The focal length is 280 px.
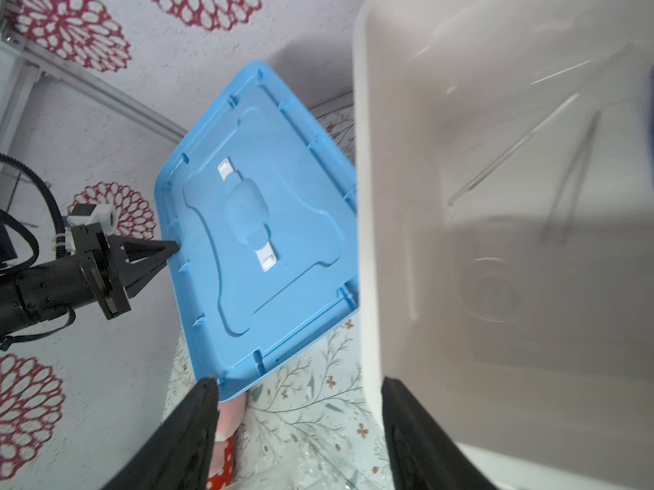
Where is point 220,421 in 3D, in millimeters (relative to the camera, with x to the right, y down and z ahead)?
(-153, 235, 380)

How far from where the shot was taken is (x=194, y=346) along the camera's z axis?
0.309 meters

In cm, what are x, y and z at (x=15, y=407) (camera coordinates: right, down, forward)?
(-55.4, 27.1, 43.7)

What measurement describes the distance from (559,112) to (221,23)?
43.9 cm

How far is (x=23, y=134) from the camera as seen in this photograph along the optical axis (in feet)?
1.446

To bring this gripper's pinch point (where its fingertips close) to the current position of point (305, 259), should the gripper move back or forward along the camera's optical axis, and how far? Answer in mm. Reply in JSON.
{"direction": "forward", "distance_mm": 182}

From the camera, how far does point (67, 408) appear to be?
49.6cm

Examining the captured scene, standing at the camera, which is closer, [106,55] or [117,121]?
[106,55]

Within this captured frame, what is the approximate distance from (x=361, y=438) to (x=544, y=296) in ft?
0.791

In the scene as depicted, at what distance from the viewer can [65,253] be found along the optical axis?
276mm

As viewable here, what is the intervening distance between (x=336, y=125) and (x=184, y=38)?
279 mm

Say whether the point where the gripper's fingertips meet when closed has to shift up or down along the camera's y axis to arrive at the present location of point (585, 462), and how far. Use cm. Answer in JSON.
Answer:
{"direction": "down", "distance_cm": 3.5}

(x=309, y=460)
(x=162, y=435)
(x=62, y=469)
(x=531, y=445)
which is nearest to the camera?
(x=162, y=435)

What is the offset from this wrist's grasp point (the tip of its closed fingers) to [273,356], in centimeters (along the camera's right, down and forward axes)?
(-4.4, 5.7, 17.9)

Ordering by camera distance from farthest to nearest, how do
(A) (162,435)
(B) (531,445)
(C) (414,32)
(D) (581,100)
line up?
1. (D) (581,100)
2. (C) (414,32)
3. (B) (531,445)
4. (A) (162,435)

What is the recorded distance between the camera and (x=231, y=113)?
0.360 meters

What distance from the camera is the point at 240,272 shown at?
1.022ft

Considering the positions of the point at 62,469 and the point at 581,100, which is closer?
the point at 581,100

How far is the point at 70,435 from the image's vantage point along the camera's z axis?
500 mm

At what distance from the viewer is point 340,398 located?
1.177 ft

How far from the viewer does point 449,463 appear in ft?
0.209

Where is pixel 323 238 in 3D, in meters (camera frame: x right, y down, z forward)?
(-0.005, -0.006, 0.271)

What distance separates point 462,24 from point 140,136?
0.667 metres

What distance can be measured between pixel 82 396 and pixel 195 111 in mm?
610

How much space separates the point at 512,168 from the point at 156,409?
825mm

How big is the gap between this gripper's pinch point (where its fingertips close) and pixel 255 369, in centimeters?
20.7

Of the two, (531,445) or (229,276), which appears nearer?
(531,445)
